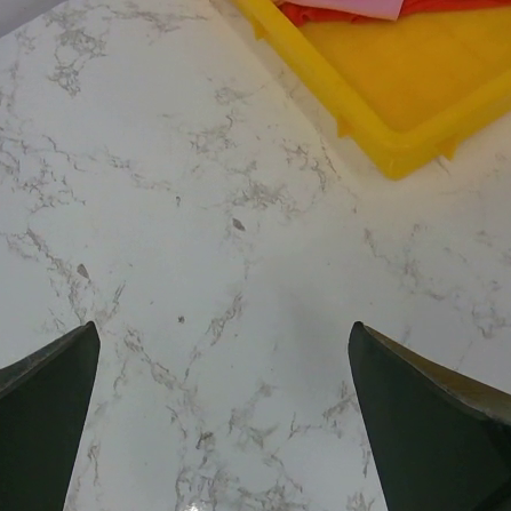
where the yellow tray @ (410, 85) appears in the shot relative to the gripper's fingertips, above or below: above
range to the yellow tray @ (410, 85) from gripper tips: 0.276 metres
